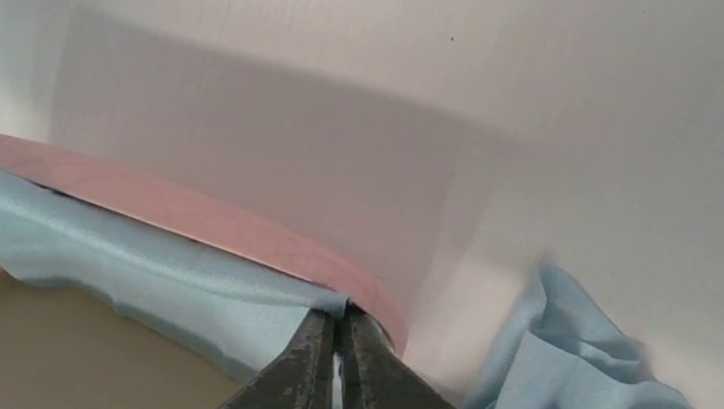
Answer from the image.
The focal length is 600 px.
depth to the point at <580, 379> (centimetres) ... 15.7
the point at <178, 325> depth (from camera) (centimetres) ... 18.5
more remote of the point at <315, 58> and the point at <355, 329> ... point at <315, 58>
direct distance the point at <583, 280>–the point at <404, 106> (centimetres) ... 7.0
the point at <583, 280> camera depth (centimetres) ... 16.3
line length the point at <355, 329> to the point at <386, 83> (centimetres) ... 8.4
depth reading for the point at <404, 106> (centimetres) ... 17.7
the point at <386, 83> depth estimate (centimetres) ... 17.8
